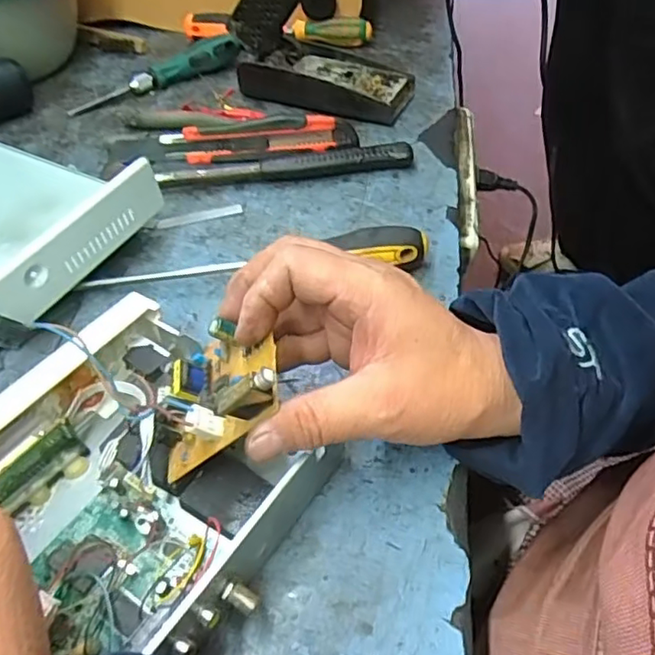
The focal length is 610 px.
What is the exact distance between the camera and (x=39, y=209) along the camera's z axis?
0.463m

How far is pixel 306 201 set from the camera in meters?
0.493

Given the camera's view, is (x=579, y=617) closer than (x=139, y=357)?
Yes

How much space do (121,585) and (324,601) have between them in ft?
0.298

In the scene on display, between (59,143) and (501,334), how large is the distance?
0.457 metres

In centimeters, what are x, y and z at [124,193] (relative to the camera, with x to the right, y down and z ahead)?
(-13.3, -8.8, 40.8)

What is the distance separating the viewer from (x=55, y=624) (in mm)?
272

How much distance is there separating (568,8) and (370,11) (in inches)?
28.90

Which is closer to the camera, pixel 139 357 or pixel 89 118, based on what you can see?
pixel 139 357

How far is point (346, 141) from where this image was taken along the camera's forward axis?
1.702ft

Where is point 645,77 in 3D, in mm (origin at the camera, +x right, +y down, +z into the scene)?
(712, -559, 1311)

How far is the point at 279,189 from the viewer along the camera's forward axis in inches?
19.80

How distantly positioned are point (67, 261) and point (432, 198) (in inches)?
10.75

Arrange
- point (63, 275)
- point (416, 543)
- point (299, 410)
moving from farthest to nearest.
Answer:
1. point (63, 275)
2. point (416, 543)
3. point (299, 410)

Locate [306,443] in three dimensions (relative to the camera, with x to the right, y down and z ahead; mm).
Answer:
(-9, 51, 275)

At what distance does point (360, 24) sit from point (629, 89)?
3.154 ft

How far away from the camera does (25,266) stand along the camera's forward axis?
0.370m

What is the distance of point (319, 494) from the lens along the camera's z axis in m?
0.324

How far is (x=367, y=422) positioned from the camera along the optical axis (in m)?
0.270

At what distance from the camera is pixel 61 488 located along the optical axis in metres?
0.331

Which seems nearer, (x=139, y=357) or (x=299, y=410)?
(x=299, y=410)

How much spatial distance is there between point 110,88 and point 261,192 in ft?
0.812

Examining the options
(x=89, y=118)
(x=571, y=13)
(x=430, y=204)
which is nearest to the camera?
(x=430, y=204)
